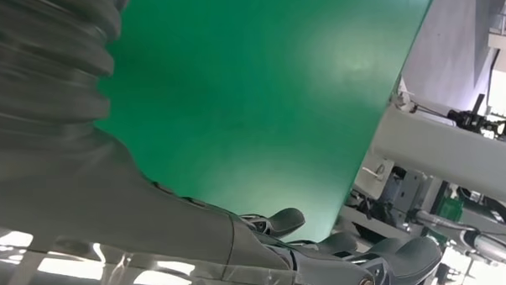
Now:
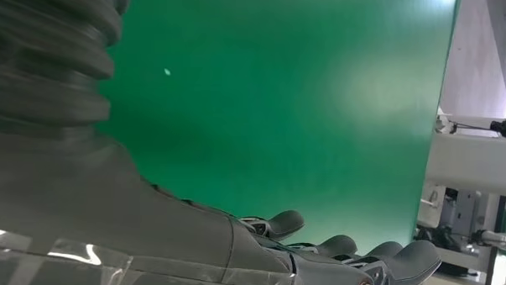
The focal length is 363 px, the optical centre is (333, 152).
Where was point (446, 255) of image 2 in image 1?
[382, 229]
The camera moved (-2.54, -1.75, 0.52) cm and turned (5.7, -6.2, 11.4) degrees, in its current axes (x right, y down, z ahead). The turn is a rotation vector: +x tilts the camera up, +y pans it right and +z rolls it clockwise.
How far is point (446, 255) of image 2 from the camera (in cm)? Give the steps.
Same point in image 1: (382, 229)
Lens distortion: small
With the camera's turn undone = (382, 229) rotated by (-5.7, 6.2, -11.4) degrees = (443, 254)
Parallax in x = 443 - 446 = -3 px, too small to triangulate
Depth by eye ≈ 227.8 cm
